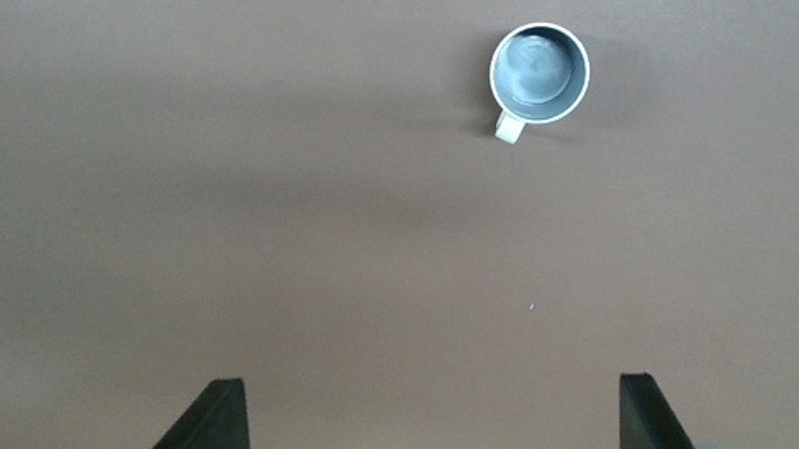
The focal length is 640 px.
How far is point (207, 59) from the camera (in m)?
0.63
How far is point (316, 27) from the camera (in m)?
0.62
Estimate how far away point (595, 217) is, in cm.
64.1
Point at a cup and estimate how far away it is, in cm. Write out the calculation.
Pixel: (541, 63)
Edge pixels: (533, 23), (545, 122)
Size in the image = sqrt((545 - 533)**2 + (122 - 23)**2) = 100 px
Physical size ~ 9.7 cm
Distance from the camera = focal length * physical size / size in the image = 640 * 9.7 / 100 = 62.1 cm
